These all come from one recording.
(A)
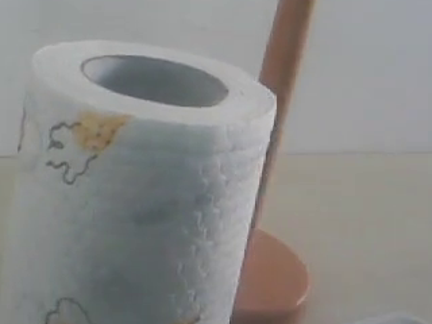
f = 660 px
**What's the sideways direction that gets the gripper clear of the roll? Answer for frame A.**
right

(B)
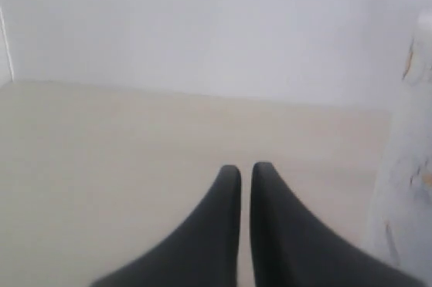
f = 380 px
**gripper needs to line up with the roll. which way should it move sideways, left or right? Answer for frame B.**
right

